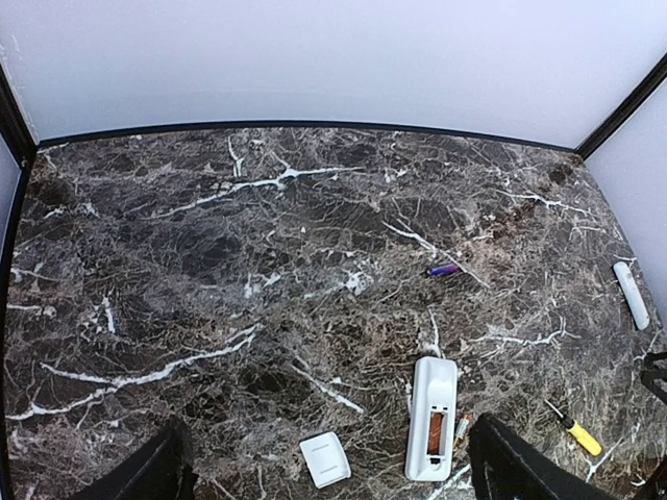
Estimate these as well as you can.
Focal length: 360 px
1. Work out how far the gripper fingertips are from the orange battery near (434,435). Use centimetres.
About 28.5 cm.
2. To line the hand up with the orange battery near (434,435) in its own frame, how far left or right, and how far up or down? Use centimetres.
10.8 cm to the right, then 21.4 cm down.
